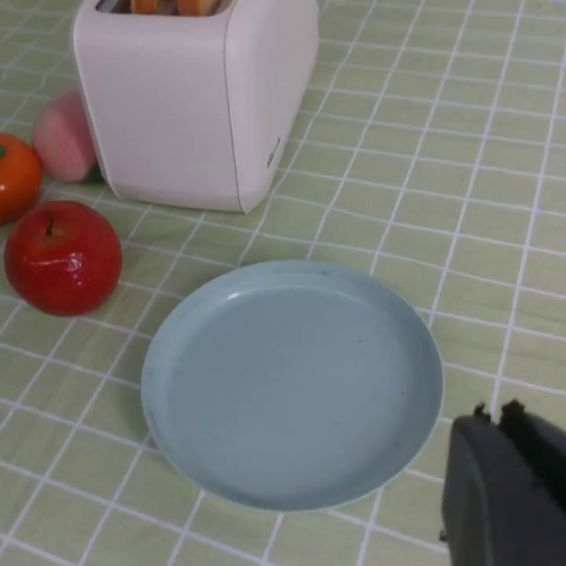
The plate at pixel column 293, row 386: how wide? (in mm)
187 mm
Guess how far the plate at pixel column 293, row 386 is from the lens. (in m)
0.460 m
